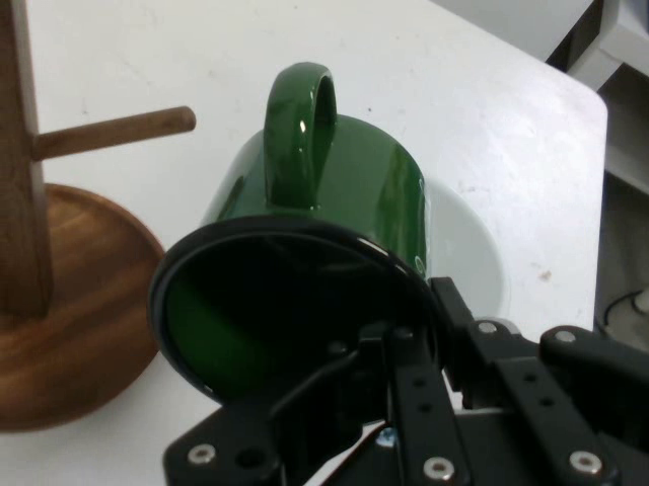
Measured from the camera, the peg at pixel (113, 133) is 9 inches away.
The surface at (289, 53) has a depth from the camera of 21 inches.
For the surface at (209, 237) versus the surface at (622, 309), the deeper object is the surface at (622, 309).
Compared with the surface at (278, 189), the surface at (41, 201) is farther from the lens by 4 inches.
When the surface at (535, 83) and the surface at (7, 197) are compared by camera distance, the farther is the surface at (535, 83).
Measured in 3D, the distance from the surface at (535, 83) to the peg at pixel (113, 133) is 21 inches.
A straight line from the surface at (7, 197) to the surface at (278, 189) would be 6 inches long.
